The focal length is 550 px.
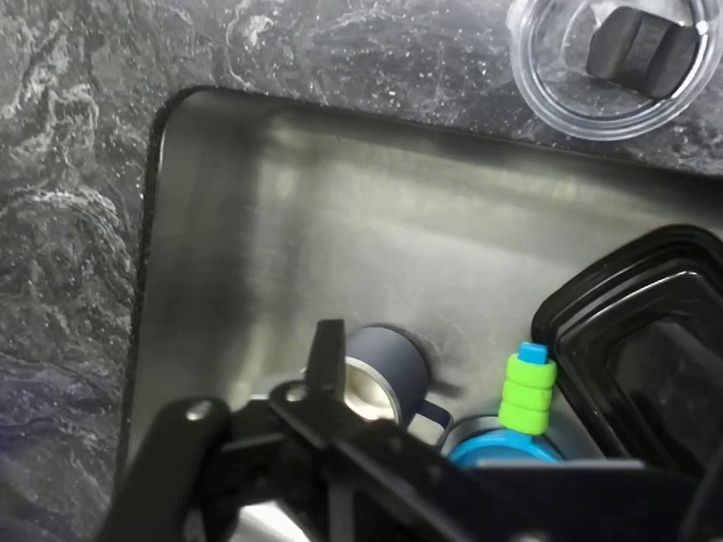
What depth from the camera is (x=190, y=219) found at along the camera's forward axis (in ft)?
1.444

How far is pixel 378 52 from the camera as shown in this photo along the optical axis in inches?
12.15

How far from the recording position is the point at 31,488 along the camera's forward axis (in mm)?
481

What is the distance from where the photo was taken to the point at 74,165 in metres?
0.411

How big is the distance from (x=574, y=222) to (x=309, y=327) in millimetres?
243

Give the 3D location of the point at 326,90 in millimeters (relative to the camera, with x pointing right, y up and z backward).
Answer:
(-20, 105, -324)

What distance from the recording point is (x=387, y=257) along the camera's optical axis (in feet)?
1.481

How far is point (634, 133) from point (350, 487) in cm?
23.7

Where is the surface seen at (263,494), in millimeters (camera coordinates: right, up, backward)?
(-20, -47, -117)

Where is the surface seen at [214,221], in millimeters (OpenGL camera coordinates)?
(-121, 41, -466)

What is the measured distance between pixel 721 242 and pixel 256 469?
371 mm

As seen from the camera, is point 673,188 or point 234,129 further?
point 234,129

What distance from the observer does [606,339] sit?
372 mm

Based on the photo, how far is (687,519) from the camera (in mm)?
71

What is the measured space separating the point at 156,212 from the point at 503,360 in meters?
0.283

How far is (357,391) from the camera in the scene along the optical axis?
0.406 m

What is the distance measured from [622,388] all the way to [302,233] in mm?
281

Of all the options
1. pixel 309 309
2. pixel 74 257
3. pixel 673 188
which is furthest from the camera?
pixel 309 309

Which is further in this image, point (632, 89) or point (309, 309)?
point (309, 309)

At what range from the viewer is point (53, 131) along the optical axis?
0.414m

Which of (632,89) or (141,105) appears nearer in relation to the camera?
(632,89)

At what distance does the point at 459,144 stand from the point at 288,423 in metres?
0.347

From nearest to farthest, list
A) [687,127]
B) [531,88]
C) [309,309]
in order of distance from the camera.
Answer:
[687,127] < [531,88] < [309,309]
